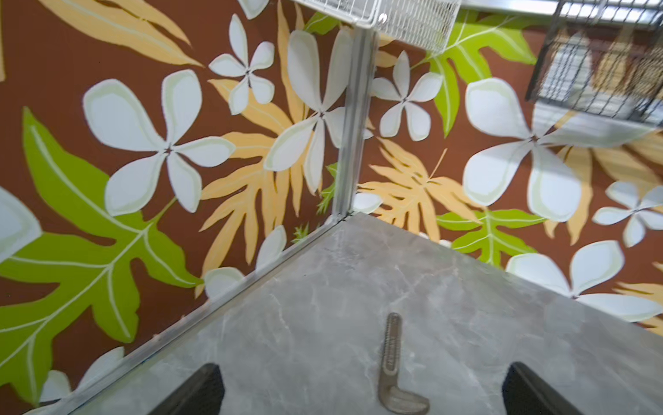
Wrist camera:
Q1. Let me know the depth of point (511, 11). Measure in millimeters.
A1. Looks like 399 mm.

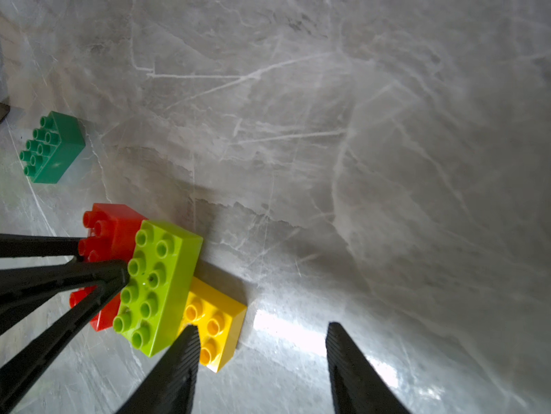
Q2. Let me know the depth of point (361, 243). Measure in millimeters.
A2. Looks like 122 mm.

